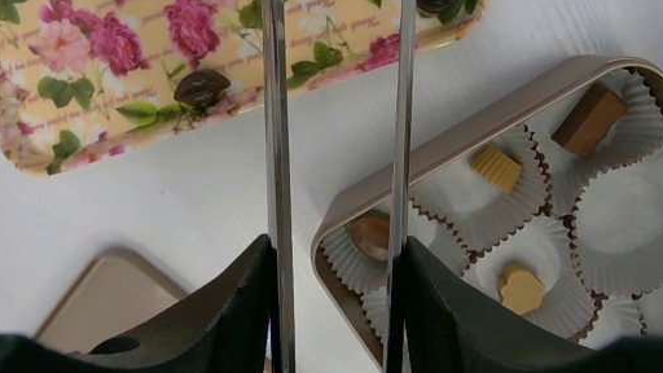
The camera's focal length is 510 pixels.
I want to add a text label beside the white paper cup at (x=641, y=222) on its side facing the gripper. Should it go to the left or right of the white paper cup? Format: JSON
=> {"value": "left"}
With the camera turning leftward, would whatever is at the centre of the current view leave the shot earlier or later than the floral tray at (x=75, y=66)? Format: JSON
=> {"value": "earlier"}
In a 180-degree rotated copy of this photo, is the gripper to the left of the white paper cup? Format: JSON
=> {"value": "no"}
